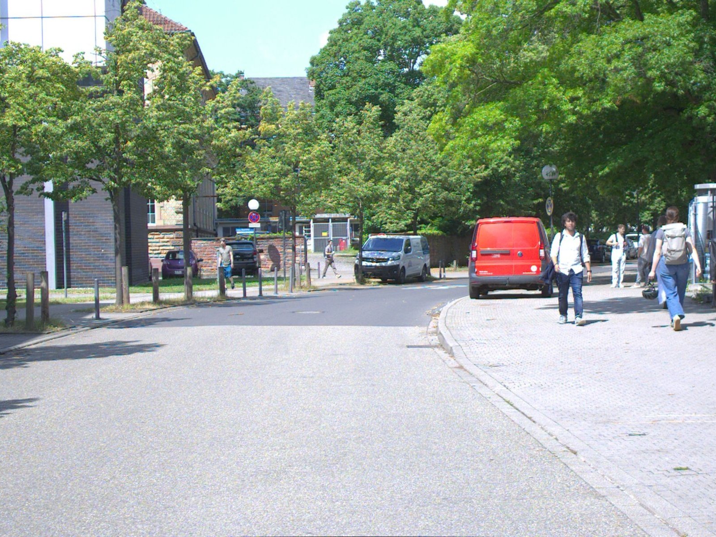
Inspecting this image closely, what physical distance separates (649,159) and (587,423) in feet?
118

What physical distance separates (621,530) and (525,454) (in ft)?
9.10

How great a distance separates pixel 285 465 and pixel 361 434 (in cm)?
163

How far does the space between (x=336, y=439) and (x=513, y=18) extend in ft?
104

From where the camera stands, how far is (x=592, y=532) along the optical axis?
8.07 m

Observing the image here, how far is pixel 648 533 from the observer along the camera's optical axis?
802 centimetres

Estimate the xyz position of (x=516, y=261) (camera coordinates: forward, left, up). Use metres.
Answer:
(33.44, -3.46, 0.15)

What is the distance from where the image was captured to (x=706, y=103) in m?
41.5

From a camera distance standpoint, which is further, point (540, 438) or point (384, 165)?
point (384, 165)

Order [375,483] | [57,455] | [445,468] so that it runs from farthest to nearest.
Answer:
[57,455] → [445,468] → [375,483]

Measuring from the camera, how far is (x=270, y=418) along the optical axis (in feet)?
42.6

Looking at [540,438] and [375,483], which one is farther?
[540,438]

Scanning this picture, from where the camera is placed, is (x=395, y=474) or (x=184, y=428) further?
(x=184, y=428)

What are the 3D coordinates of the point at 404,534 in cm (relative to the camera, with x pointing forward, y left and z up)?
(790, -24, -136)

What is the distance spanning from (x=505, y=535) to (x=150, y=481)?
107 inches

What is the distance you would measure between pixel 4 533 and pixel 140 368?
35.1 ft

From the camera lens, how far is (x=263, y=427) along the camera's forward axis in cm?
1233

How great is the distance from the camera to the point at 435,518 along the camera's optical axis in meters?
8.37

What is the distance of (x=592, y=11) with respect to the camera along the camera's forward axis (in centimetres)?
4145

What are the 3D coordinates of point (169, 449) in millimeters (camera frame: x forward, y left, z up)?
(11006, 1351, -1291)

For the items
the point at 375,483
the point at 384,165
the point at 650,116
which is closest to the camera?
the point at 375,483

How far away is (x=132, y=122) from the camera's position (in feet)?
114

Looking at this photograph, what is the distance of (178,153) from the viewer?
112ft
